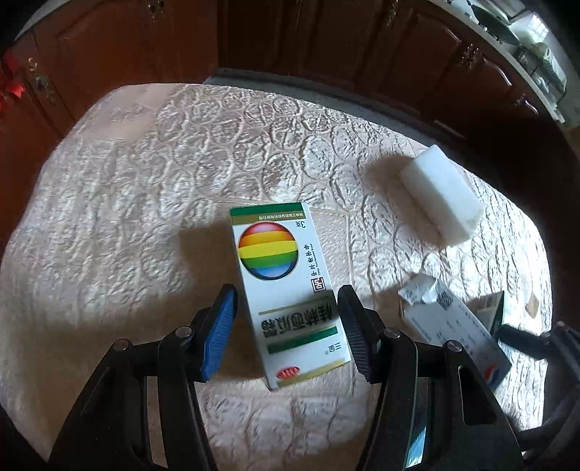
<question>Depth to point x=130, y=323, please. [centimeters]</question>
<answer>Approximately 11.4 centimeters</answer>
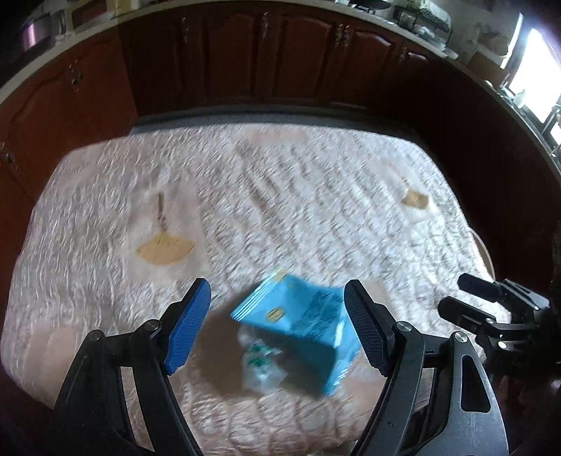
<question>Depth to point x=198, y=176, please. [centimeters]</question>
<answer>Approximately 28.4 centimeters</answer>
